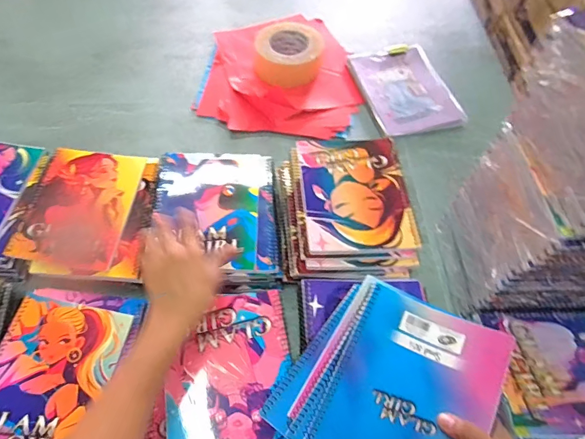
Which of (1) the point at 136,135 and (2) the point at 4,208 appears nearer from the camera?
(2) the point at 4,208

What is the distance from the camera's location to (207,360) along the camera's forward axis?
0.448 m

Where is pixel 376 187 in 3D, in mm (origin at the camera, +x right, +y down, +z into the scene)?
(116, -43, 617)

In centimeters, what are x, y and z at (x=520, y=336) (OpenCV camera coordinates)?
(27.8, 14.8, 53.4)

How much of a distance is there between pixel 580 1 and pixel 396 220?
1.309 meters

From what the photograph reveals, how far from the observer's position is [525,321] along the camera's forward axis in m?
0.547

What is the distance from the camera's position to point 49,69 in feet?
2.759

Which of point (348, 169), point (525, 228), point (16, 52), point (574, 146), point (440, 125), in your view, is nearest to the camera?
point (574, 146)

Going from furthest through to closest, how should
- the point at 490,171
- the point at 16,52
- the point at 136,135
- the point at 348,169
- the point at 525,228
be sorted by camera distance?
the point at 16,52 > the point at 136,135 > the point at 348,169 > the point at 490,171 > the point at 525,228

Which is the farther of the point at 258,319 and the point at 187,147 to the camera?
the point at 187,147

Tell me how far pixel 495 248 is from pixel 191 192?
0.397 meters

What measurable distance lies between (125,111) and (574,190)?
0.691 meters

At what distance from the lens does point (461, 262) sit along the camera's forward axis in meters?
0.588

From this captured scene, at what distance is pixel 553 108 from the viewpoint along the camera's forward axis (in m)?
0.415

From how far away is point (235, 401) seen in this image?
0.426 metres

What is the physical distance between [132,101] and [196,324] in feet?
1.663

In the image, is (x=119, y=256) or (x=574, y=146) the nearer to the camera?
(x=574, y=146)

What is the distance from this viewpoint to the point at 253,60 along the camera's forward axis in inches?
34.29

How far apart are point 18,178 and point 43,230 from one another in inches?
4.40

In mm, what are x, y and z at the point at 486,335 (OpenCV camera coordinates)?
(200, 124, 447)

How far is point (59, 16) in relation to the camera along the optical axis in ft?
3.144

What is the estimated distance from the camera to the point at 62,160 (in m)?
0.599

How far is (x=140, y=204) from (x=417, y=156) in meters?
0.481
